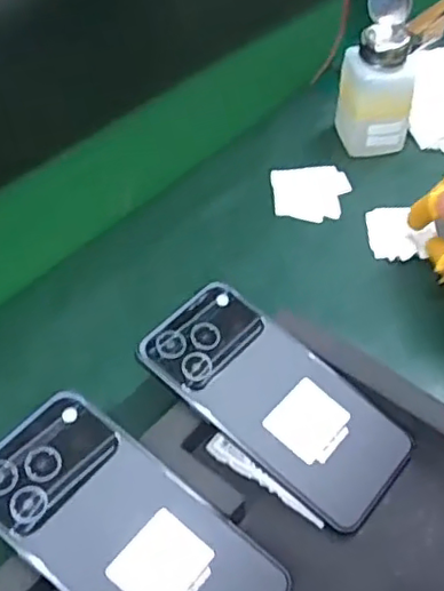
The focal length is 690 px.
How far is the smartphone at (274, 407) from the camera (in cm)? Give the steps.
Opposite edges: (175, 312), (383, 495)
Actual size parallel to the image plane ~ 16.4 cm
Apparent size = sqrt((383 - 175)**2 + (495 - 312)**2) = 277 px
Distance = focal length * actual size / apparent size = 690 * 16.4 / 277 = 40.9 cm
